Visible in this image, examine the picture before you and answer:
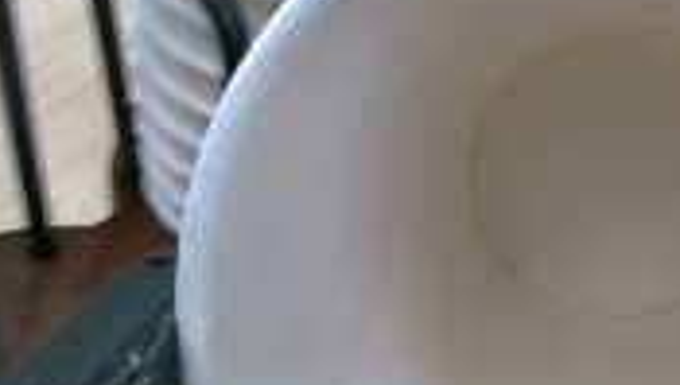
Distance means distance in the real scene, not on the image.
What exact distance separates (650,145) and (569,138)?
0.044 ft

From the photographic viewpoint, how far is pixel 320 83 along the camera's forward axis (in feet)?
0.259

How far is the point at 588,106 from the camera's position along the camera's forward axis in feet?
0.437

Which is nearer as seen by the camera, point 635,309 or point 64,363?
point 64,363

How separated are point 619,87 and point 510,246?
0.034 metres

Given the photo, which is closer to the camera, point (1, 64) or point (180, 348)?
point (180, 348)

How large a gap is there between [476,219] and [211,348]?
0.076 metres

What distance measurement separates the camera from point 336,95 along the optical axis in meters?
0.082

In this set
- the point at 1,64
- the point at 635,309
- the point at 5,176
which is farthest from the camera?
the point at 5,176

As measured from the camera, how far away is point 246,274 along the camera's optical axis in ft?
0.268

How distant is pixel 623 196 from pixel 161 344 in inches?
3.50

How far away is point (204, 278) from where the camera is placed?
7.7 cm

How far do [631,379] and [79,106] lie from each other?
9.97 inches

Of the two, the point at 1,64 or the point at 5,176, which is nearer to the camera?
the point at 1,64

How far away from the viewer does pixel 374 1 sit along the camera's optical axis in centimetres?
7.5

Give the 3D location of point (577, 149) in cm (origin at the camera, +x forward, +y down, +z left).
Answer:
(13.7, -0.7, -3.9)

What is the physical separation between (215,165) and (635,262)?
0.092 metres

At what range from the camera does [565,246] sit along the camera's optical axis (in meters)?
0.144

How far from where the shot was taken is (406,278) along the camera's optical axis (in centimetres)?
11.4

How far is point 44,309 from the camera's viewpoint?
10.00 inches

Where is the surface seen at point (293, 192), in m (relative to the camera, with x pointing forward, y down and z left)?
(0.085, 0.000, 0.004)

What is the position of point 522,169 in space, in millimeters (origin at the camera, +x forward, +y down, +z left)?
(141, -4, -31)

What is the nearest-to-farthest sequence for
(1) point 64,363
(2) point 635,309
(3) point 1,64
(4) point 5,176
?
1. (1) point 64,363
2. (2) point 635,309
3. (3) point 1,64
4. (4) point 5,176
